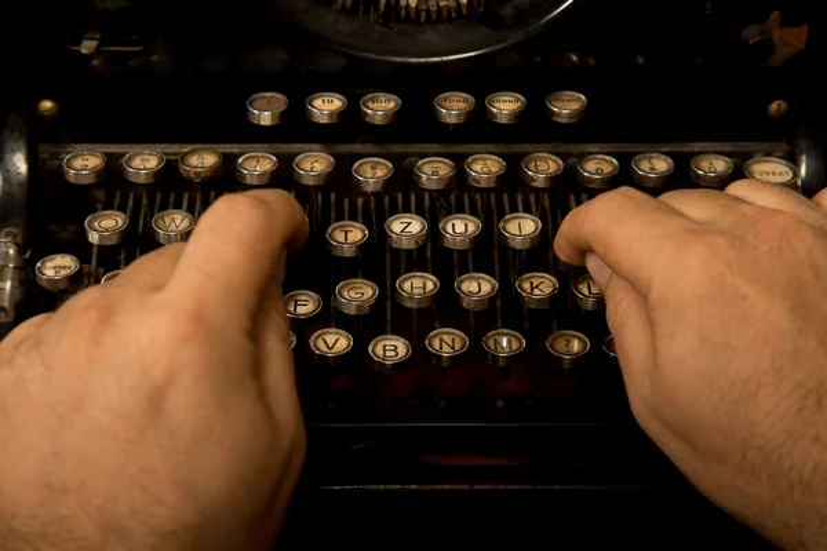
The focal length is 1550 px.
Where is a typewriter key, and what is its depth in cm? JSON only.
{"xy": [772, 171], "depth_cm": 49.6}
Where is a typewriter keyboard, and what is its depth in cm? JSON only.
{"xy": [400, 244], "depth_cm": 47.8}
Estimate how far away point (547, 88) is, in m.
0.502
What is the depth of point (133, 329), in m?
0.354
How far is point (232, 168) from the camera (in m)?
0.500
